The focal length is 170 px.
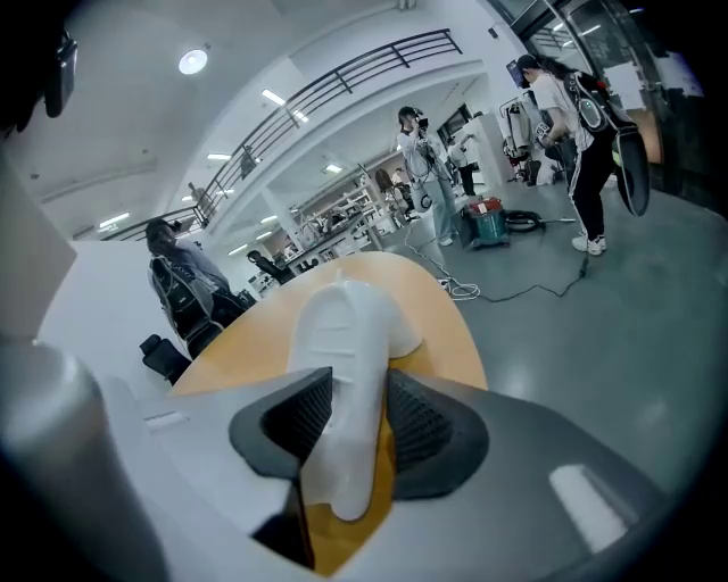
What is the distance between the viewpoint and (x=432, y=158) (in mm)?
1405
